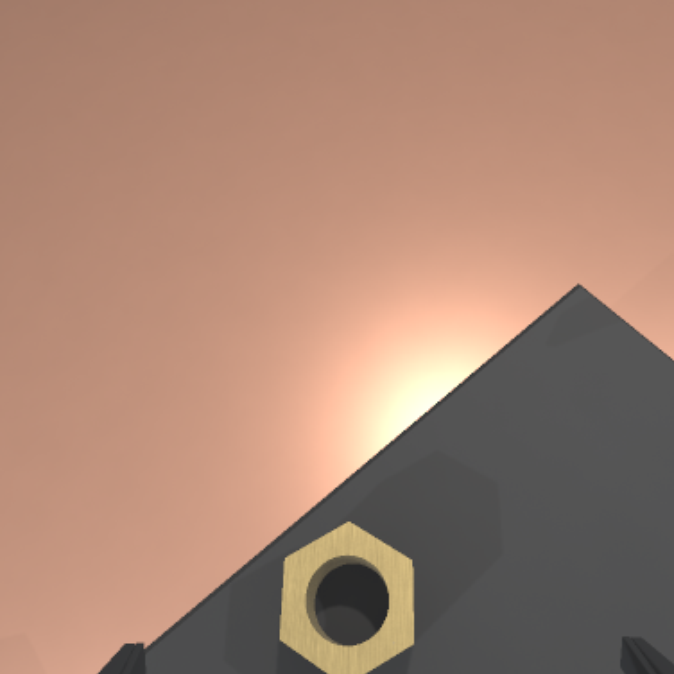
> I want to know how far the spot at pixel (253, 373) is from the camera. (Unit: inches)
35.8 in
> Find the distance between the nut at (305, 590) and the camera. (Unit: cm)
18.3 cm
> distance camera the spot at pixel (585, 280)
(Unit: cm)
92.5 cm
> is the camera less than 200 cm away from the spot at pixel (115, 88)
yes
